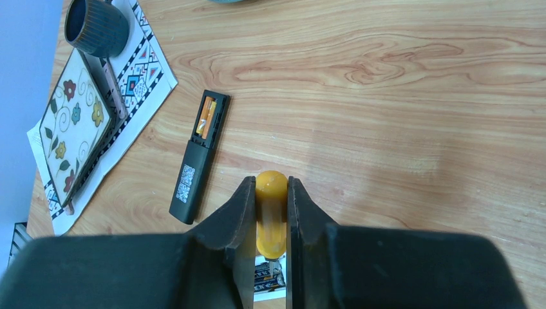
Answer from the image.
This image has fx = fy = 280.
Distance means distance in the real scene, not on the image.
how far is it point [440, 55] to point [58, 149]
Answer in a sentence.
The segment joining point [440, 55] and point [58, 149] has a length of 61.6cm.
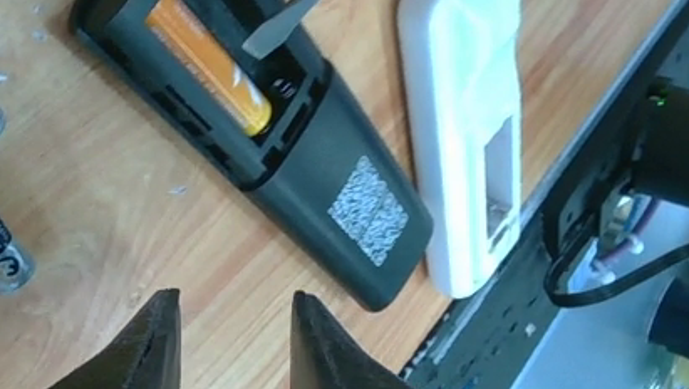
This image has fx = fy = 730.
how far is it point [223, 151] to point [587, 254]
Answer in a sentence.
The segment joining point [223, 151] and point [587, 254] has a length of 33.4cm.
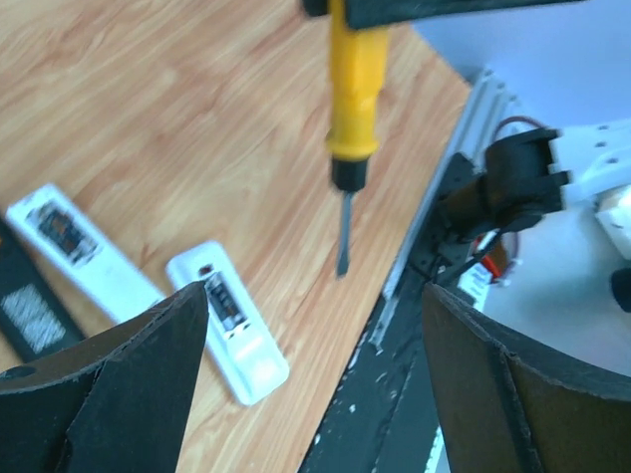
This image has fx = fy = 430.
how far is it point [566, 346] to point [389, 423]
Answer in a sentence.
The segment joining point [566, 346] and point [389, 423] has a length of 31.9cm.
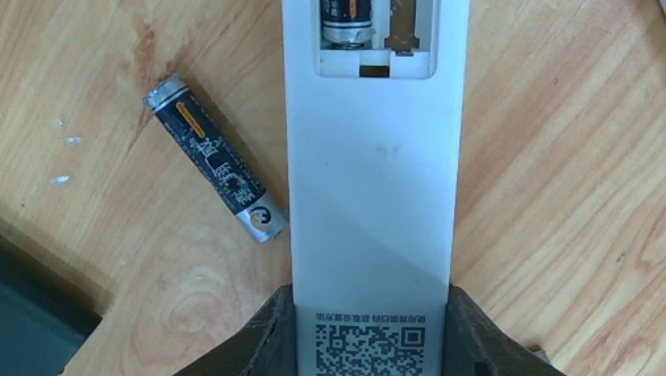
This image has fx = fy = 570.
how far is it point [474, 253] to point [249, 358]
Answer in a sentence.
The segment joining point [474, 253] and point [249, 358] has a length of 7.2cm.
